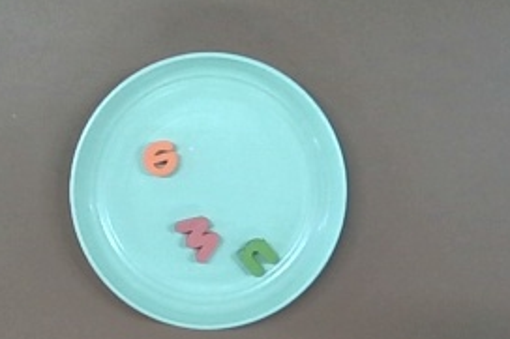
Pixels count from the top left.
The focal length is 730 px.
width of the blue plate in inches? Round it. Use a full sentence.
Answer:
The physical width of the blue plate comes out to 8in.
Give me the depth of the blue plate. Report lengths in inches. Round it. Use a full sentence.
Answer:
The blue plate appears at a camera distance of 21in.
